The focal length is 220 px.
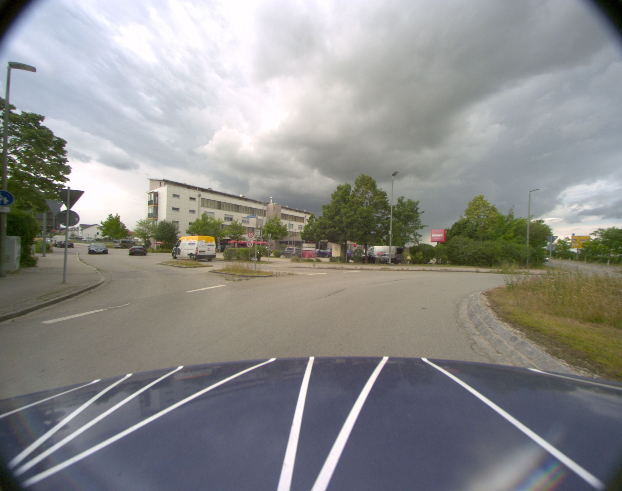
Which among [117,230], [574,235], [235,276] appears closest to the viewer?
[235,276]

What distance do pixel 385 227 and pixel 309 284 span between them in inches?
566

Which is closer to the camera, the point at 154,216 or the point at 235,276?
the point at 235,276

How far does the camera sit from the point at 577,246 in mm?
62968

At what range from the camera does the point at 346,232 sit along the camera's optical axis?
19.9 meters

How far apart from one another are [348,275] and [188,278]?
8863 millimetres

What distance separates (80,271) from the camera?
478 inches

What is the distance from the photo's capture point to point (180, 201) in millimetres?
46961

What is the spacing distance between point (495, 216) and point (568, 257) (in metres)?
58.3

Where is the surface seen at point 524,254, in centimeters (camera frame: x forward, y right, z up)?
(2154, 2091, -68)

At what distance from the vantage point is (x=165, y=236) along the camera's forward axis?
37033 mm

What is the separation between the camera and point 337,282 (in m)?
10.7

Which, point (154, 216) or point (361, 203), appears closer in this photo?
point (361, 203)

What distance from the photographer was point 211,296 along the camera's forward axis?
7180 mm

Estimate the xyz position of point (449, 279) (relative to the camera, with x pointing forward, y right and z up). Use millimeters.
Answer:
(12777, 8041, -1847)

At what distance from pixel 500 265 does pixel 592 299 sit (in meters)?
20.2

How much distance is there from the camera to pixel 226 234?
4633cm

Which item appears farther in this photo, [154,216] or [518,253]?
[154,216]

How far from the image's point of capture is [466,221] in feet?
86.7

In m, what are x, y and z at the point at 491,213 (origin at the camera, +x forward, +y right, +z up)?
(28.75, 23.57, 4.58)

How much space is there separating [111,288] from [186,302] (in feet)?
14.4

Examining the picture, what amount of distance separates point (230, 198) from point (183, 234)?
15.2m

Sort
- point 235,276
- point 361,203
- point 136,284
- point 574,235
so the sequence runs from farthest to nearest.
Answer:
1. point 574,235
2. point 361,203
3. point 235,276
4. point 136,284
